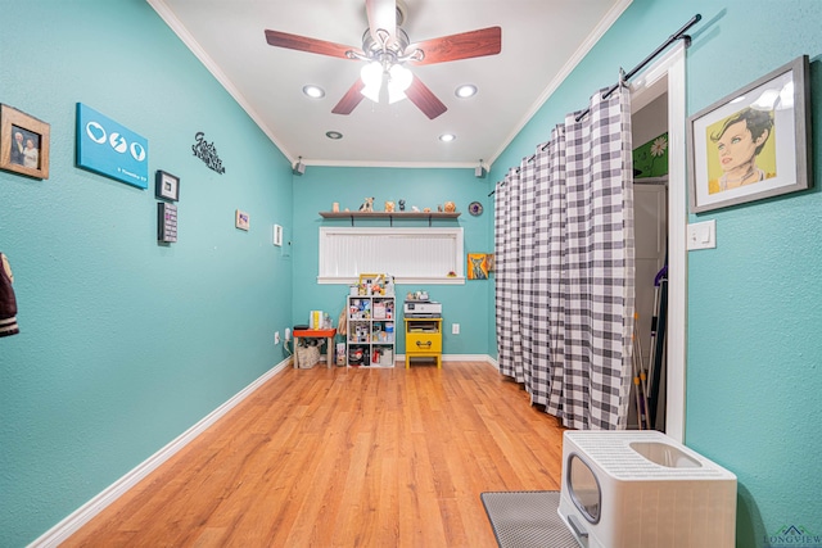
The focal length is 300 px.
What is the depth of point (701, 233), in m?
1.21
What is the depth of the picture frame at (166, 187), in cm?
173.1
